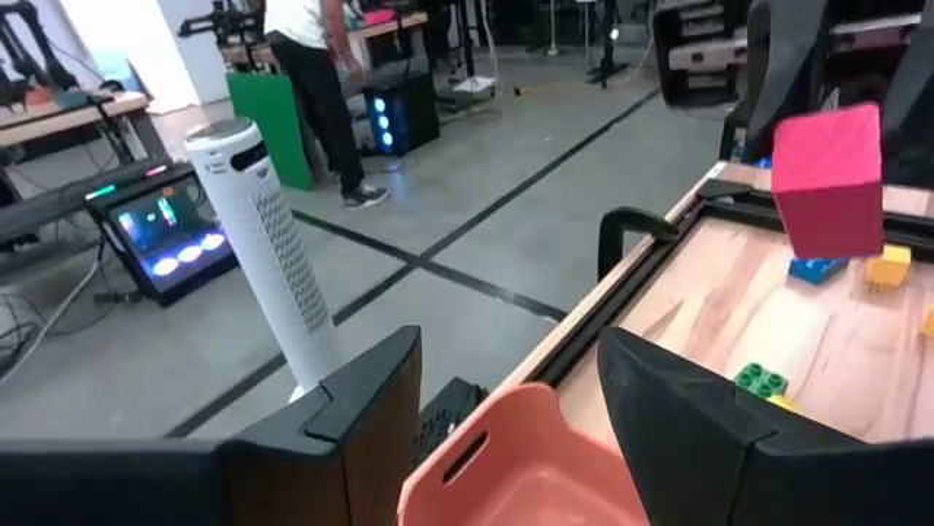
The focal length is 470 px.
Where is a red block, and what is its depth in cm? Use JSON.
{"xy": [828, 143], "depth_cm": 16.0}
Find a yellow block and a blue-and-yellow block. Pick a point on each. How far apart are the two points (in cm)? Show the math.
Yellow block: at (886, 268), depth ≈ 48.7 cm
Blue-and-yellow block: at (815, 269), depth ≈ 50.4 cm
Difference in the image plane ≈ 6.2 cm
Depth difference = 50.4 - 48.7 = 1.7 cm
Total distance = √(difference in the image plane² + depth difference²) = √(6.2² + 1.7²) = 6.4 cm
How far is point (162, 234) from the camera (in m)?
2.19
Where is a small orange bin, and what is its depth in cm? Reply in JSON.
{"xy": [517, 472], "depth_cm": 35.9}
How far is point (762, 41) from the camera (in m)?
0.20
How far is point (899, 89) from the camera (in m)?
0.16
